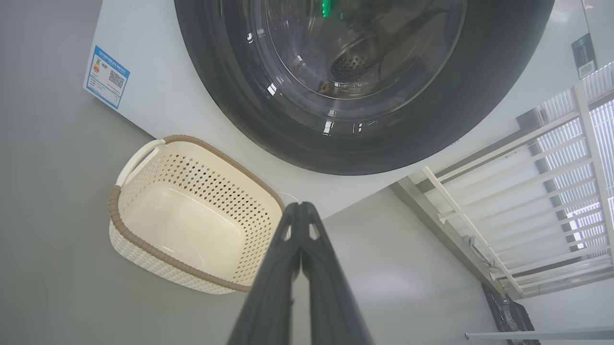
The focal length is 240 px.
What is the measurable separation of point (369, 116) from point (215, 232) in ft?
1.31

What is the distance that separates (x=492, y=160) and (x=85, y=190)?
1.75m

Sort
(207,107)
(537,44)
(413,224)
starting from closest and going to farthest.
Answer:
(537,44)
(207,107)
(413,224)

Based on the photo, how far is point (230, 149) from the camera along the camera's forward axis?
47.6 centimetres

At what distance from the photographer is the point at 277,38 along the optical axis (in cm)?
35.1

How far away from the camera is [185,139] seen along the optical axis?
0.41 meters

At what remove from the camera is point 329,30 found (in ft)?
1.12

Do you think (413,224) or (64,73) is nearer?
(64,73)

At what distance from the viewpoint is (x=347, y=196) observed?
52.6 centimetres

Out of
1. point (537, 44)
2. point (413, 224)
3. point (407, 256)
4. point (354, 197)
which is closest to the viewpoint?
point (537, 44)

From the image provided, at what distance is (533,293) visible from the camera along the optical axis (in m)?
2.02

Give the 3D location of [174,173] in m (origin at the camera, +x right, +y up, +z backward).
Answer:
(-0.261, -0.011, -0.457)

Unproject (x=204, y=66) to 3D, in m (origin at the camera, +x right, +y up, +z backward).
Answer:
(-0.149, 0.148, -0.335)

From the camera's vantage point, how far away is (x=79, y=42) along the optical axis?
1.629 feet

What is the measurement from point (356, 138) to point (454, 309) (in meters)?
1.32

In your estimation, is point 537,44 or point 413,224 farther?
point 413,224

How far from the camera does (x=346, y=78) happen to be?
376 mm

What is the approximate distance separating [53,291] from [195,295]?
0.20 meters

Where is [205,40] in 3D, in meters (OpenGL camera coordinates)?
(-0.138, 0.176, -0.312)

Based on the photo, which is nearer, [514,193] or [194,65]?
[194,65]

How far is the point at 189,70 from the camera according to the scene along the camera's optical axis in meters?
0.38

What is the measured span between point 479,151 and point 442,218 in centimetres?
54.4

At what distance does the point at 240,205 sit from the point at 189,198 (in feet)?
0.35
